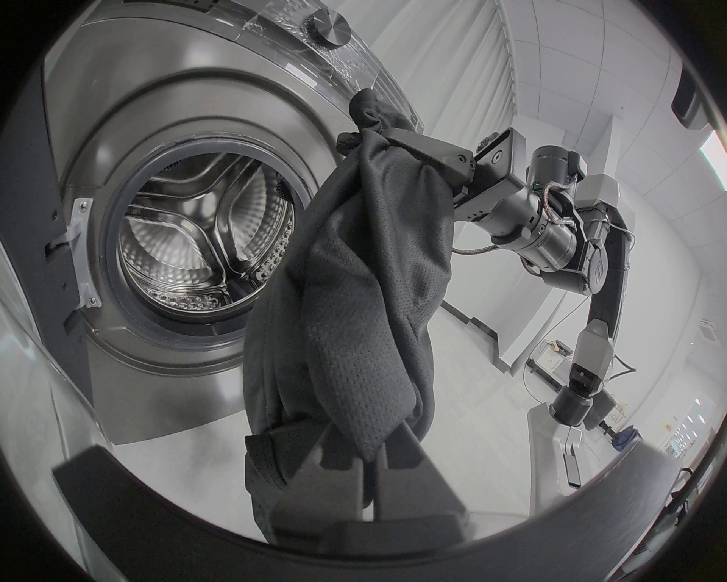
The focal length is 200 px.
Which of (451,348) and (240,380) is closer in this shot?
(240,380)

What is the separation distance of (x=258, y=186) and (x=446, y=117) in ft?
3.904

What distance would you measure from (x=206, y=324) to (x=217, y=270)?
11.72 inches

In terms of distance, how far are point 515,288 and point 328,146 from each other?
251.6 centimetres

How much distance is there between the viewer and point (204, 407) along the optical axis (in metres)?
0.348

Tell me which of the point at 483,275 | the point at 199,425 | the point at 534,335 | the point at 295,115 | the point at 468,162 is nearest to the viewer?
the point at 468,162

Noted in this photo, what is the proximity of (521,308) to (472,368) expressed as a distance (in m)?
0.949

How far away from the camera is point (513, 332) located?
1615 millimetres

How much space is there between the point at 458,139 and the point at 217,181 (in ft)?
4.968

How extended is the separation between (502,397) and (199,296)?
6.056 feet

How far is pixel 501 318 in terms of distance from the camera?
6.952 feet

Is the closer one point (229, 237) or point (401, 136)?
point (401, 136)

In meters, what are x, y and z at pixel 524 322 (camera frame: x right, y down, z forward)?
(1.480, 0.290, 1.480)

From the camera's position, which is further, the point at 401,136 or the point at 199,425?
the point at 199,425

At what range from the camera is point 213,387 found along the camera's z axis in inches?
13.59

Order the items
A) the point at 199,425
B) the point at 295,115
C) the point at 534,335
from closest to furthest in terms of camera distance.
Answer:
the point at 295,115
the point at 199,425
the point at 534,335

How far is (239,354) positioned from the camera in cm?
36.0

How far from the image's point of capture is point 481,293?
6.954ft

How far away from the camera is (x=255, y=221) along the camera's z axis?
1.749 feet

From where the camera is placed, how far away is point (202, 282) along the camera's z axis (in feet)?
1.634

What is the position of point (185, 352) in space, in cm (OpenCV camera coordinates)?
(-30.7, 10.7, 26.3)

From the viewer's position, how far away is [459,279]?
7.234 feet

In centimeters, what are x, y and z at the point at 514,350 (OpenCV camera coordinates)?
(137.8, 54.3, 147.8)
